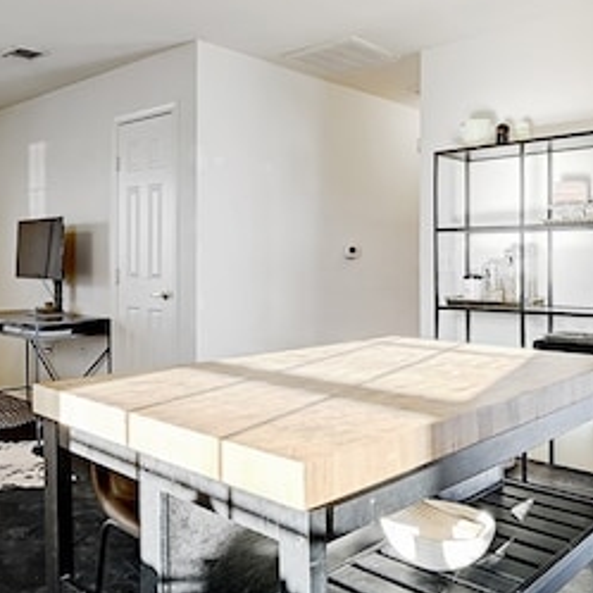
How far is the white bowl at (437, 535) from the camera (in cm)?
149.3
